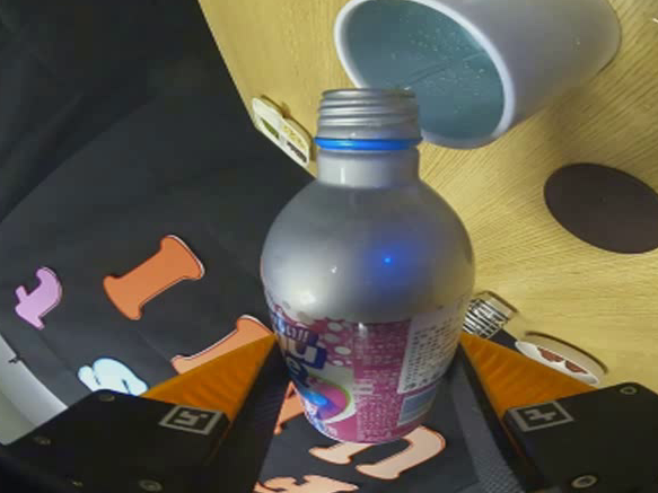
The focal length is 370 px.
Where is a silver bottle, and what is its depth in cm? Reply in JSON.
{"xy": [368, 261], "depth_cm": 8.9}
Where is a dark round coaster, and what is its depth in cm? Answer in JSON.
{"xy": [603, 204], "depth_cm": 17.4}
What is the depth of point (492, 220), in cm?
29.4
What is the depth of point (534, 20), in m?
0.07
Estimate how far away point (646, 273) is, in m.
0.18
